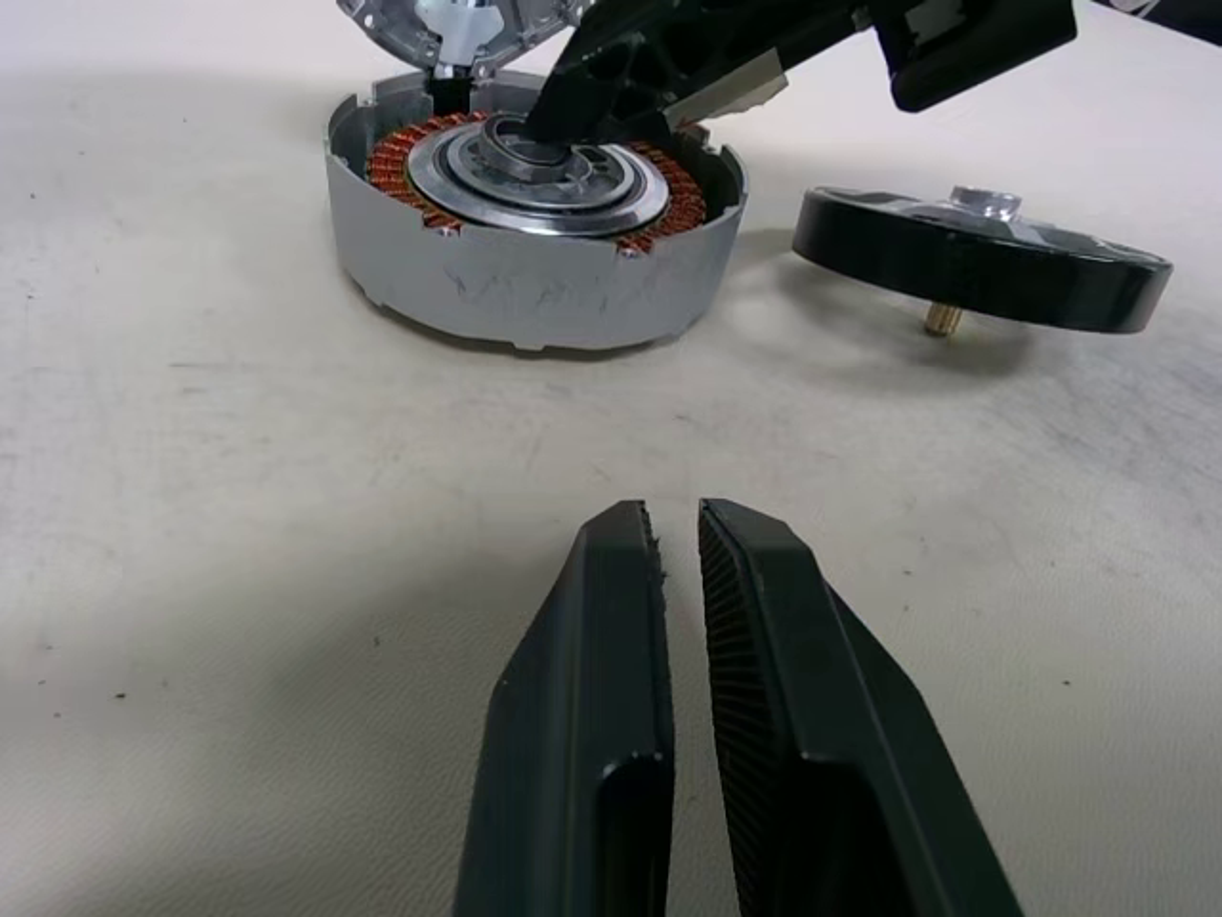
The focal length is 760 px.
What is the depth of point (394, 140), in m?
0.18
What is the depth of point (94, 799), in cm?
8.3
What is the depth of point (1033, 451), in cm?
16.3
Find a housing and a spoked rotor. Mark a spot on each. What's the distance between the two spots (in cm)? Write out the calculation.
Housing: at (537, 211), depth ~ 15.6 cm
Spoked rotor: at (978, 260), depth ~ 15.7 cm
Offset in the image plane ~ 9.3 cm
Depth offset = 15.7 - 15.6 = 0.1 cm
Straight-line distance = sqrt(offset in the image plane**2 + depth offset**2) = sqrt(9.3**2 + 0.1**2) = 9.3 cm
